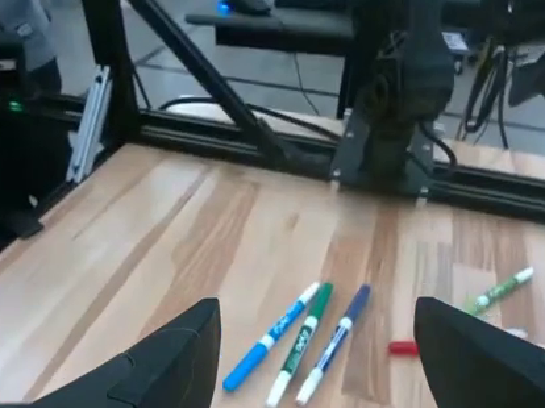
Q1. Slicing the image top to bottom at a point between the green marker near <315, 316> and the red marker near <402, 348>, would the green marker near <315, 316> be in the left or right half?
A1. Left

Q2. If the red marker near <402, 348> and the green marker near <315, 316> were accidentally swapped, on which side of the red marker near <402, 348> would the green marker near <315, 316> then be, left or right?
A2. Right

